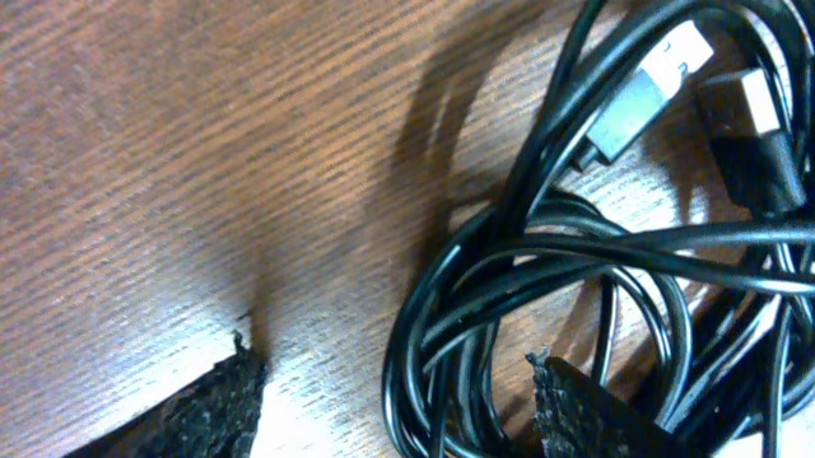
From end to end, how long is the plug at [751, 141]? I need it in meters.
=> 0.030 meters.
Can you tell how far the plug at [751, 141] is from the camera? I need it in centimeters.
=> 8.1 centimeters.
